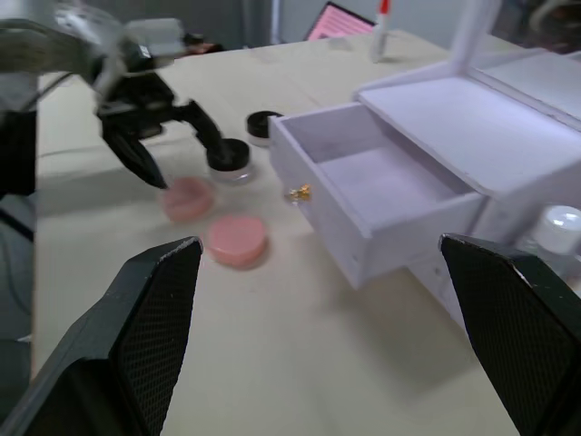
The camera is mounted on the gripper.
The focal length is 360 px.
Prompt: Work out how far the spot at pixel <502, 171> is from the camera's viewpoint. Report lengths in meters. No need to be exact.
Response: Looks like 0.23 meters.

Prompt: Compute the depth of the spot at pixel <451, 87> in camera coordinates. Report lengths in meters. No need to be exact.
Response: I'd estimate 0.33 meters.

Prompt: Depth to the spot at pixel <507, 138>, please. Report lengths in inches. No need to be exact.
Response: Its depth is about 10 inches.

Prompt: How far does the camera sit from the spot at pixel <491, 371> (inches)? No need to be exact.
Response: It's 3 inches away.

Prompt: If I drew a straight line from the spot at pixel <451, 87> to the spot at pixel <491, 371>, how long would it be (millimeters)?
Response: Estimated: 318 millimeters.

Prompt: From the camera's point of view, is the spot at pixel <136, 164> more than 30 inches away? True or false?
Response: false

